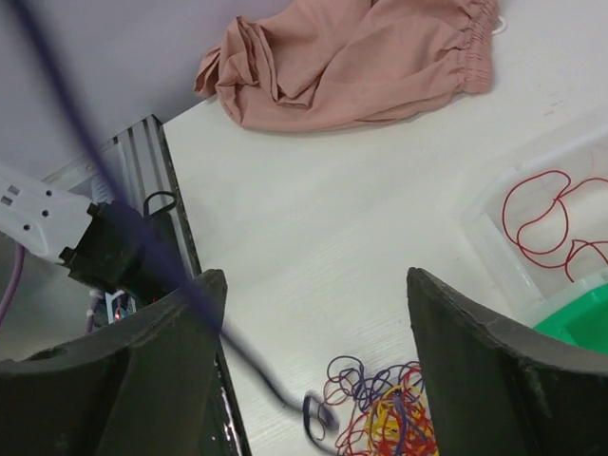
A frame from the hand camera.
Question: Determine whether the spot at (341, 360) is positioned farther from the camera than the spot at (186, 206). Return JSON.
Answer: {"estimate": false}

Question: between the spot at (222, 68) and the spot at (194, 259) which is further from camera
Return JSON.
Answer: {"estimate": "spot at (222, 68)"}

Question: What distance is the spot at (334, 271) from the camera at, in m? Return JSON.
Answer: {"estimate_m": 0.452}

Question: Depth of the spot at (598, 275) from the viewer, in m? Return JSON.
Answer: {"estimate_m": 0.293}

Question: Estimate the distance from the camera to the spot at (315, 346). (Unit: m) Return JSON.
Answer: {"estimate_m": 0.421}

